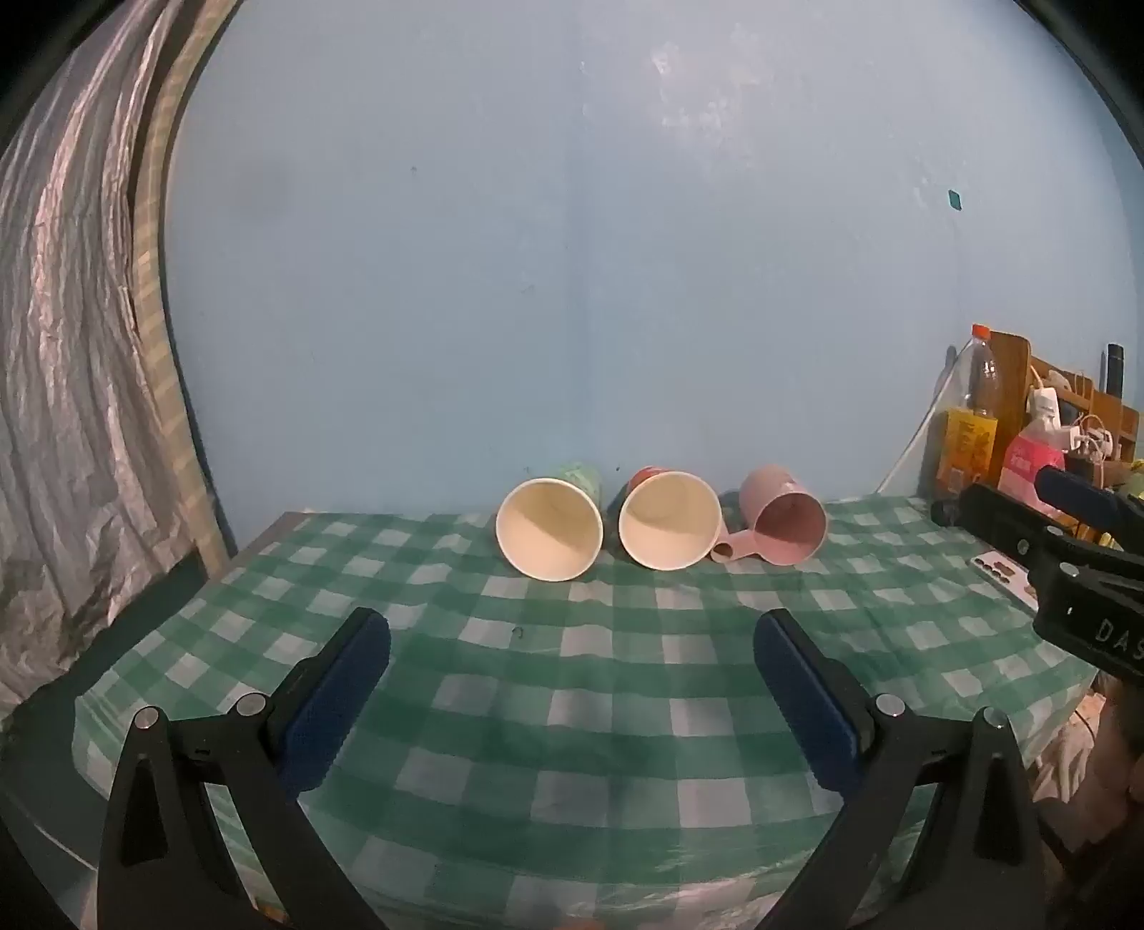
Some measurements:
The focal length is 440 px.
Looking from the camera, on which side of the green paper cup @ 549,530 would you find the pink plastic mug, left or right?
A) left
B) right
B
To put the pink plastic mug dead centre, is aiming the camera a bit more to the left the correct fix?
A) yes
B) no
B
